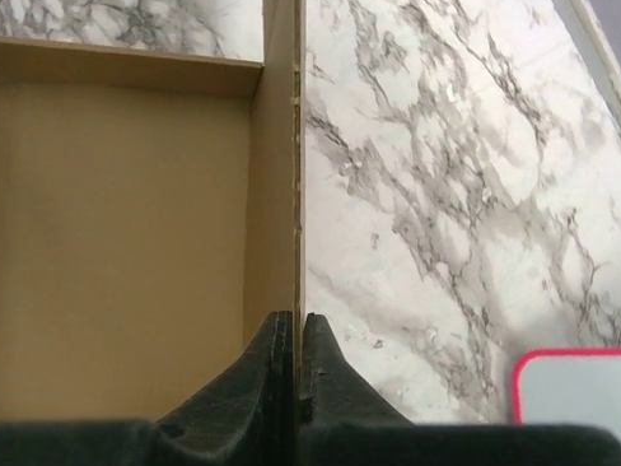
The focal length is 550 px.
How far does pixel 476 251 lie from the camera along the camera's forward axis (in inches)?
17.47

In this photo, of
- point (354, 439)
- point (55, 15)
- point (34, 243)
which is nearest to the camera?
point (354, 439)

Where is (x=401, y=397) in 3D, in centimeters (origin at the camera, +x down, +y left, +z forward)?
(12.7, -7.0, 42.1)

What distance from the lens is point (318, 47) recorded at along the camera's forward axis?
0.43 metres

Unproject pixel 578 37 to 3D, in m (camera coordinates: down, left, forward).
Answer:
(-0.171, -0.235, 0.483)

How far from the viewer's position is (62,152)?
0.37 metres

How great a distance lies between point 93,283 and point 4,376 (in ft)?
0.26

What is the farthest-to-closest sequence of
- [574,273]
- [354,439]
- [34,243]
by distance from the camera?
[574,273] → [34,243] → [354,439]

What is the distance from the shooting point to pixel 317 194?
1.382ft

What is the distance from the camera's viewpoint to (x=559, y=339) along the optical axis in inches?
17.81

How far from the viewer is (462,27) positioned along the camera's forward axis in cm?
45.9

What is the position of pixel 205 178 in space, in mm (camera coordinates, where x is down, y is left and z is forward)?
(-38, 74, 394)

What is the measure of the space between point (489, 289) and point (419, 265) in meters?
0.06

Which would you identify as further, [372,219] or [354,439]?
[372,219]

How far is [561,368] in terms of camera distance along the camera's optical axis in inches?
15.76

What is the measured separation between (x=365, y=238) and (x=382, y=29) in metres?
0.17

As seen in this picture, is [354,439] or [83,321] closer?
[354,439]

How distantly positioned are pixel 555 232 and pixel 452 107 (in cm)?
13.6

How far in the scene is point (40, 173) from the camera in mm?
371

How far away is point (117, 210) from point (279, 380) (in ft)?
1.03

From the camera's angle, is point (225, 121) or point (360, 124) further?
point (360, 124)

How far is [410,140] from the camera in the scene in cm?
44.1

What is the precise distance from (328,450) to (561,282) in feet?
1.56
